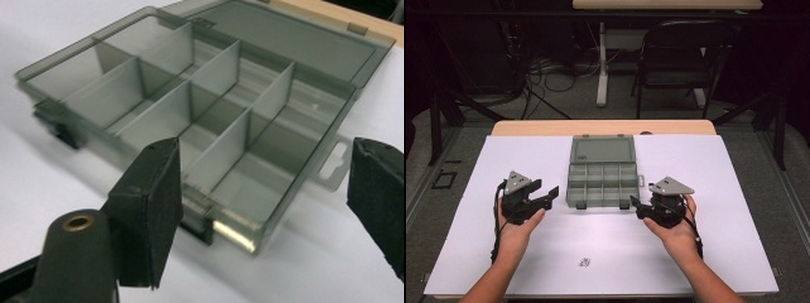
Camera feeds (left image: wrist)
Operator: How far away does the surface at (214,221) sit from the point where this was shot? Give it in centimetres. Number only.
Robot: 16.7
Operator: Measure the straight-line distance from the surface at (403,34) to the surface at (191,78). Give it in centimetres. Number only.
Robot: 31.1
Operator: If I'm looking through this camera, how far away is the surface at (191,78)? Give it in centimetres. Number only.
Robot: 22.1
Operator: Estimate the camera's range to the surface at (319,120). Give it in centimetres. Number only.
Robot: 24.5
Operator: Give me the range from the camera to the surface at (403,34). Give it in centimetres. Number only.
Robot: 37.1
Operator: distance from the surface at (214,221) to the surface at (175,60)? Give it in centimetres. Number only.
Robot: 16.1
